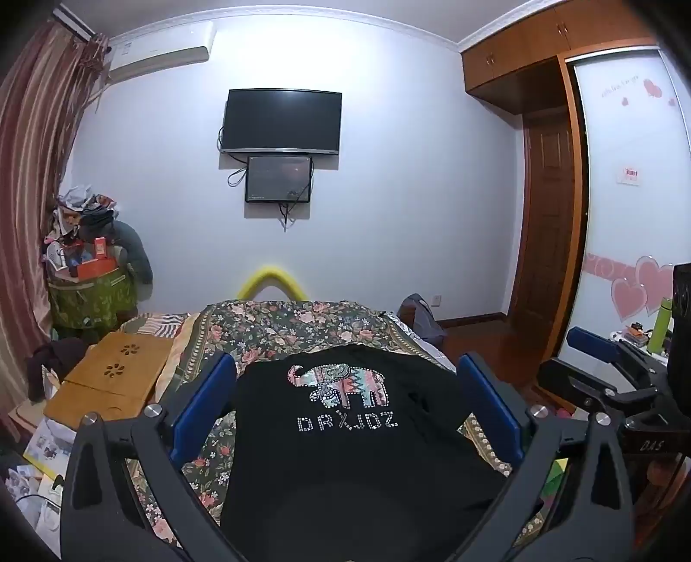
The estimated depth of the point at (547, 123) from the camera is 1500 millimeters.
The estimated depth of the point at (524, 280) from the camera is 2047 millimeters.
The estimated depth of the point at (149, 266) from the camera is 1402 millimeters.
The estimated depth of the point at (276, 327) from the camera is 908 millimeters.
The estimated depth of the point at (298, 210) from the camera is 1627 millimeters.
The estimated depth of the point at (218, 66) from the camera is 1203 millimeters.
